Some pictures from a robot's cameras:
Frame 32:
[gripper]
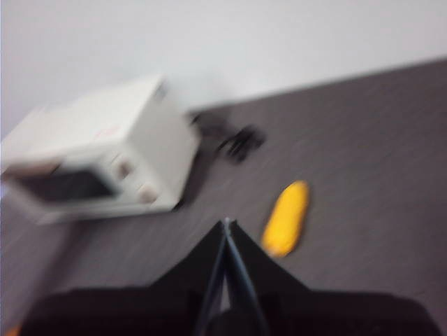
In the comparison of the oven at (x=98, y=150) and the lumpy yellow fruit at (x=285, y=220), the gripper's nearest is the lumpy yellow fruit.
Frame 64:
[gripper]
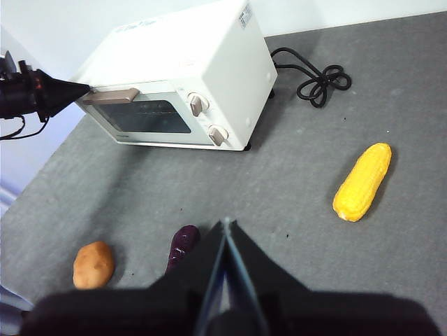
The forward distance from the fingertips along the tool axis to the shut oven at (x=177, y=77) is 36.5cm.
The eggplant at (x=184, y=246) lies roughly 37.3cm from the fingertips.
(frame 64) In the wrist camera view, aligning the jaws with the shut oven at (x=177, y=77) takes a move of 7.4cm to the left and 2.7cm up.
